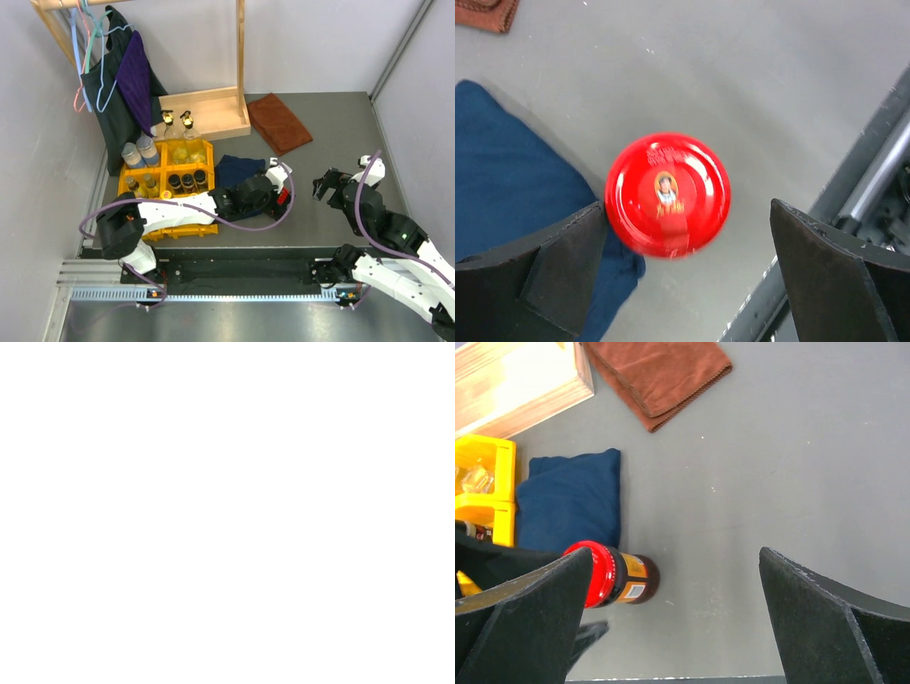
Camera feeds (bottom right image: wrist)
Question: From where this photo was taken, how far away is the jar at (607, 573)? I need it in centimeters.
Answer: Approx. 26.6 cm

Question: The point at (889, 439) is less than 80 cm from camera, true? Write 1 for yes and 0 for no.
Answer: 1

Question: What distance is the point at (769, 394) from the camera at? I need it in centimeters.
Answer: Approx. 40.7 cm

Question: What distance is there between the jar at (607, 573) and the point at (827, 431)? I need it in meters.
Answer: Approx. 0.330 m

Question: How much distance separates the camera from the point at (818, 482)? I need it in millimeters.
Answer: Approx. 356 mm

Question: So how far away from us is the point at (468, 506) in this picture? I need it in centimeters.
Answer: Approx. 43.5 cm

